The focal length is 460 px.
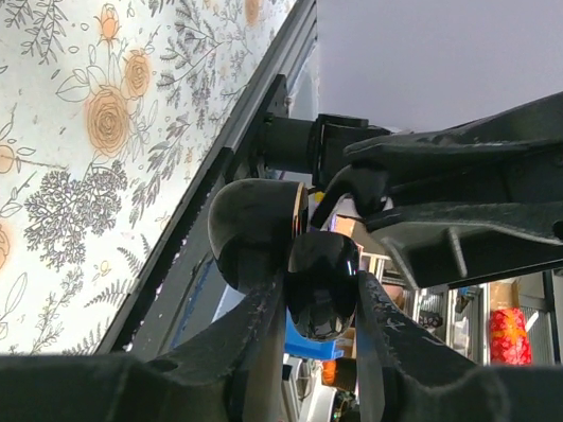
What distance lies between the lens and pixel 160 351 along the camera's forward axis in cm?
38.7

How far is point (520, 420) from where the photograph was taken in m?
0.030

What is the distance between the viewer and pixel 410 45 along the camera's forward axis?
0.735 m

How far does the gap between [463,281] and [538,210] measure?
0.047 metres

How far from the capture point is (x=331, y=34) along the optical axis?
0.763 meters

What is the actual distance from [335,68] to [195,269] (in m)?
0.516

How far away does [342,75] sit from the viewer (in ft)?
2.679

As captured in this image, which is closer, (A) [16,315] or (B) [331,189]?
(B) [331,189]

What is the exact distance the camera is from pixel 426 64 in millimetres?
752

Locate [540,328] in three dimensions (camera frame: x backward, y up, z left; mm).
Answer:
(-4136, -1133, -2500)

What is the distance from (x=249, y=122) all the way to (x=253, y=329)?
1.423ft

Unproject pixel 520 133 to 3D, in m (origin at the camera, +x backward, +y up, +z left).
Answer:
(-0.166, 0.030, -0.091)

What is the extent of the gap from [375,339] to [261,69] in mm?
488

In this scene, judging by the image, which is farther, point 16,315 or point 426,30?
point 426,30

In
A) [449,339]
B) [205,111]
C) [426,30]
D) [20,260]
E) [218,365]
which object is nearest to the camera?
[218,365]

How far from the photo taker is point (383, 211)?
0.136m

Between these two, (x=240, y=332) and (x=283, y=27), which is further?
(x=283, y=27)

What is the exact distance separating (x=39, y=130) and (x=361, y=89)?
0.671 metres

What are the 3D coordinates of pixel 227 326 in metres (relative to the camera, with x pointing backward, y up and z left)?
(-0.096, -0.024, 0.011)

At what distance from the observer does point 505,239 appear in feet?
0.600

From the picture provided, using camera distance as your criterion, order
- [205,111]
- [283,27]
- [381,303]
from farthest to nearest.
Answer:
1. [283,27]
2. [205,111]
3. [381,303]

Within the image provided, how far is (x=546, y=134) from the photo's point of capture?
16.8cm

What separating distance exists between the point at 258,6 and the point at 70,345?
1.257 ft
